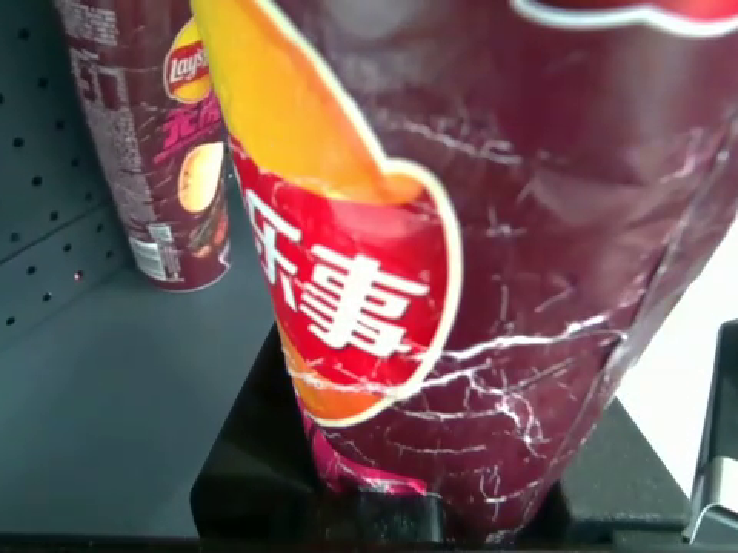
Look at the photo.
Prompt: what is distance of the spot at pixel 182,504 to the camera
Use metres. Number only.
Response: 0.254

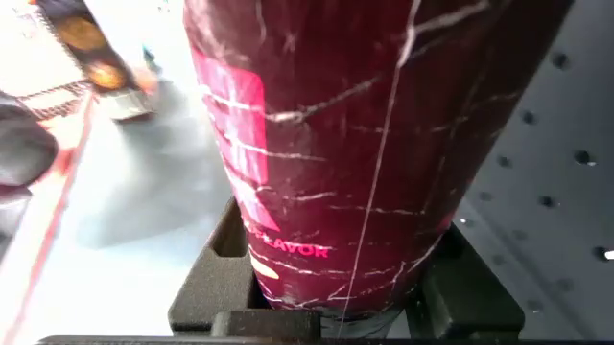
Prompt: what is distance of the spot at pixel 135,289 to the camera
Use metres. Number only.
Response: 0.232

